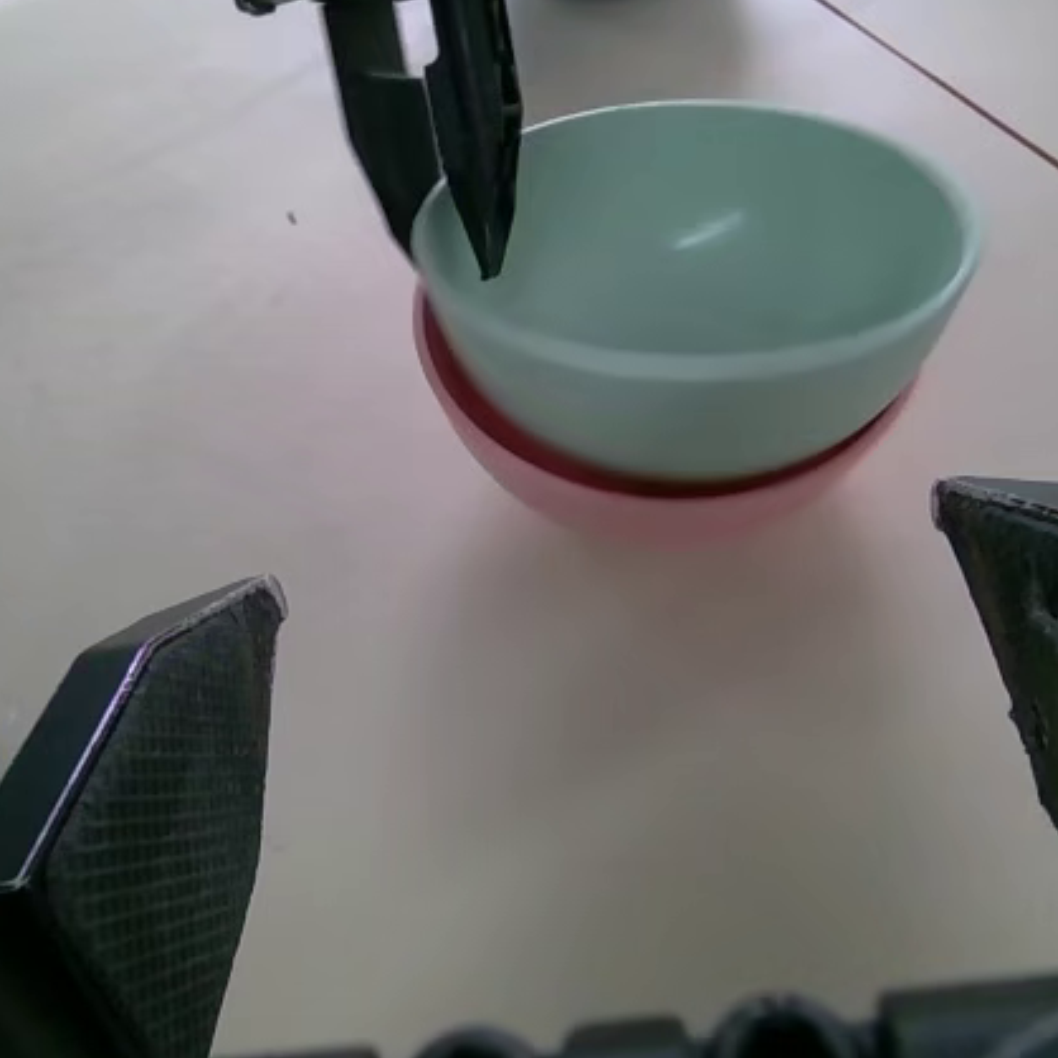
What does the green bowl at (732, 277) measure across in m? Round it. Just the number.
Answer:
0.11
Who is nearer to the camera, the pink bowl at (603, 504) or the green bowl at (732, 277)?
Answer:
pink bowl
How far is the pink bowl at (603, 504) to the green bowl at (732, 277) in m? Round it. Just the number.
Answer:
0.09
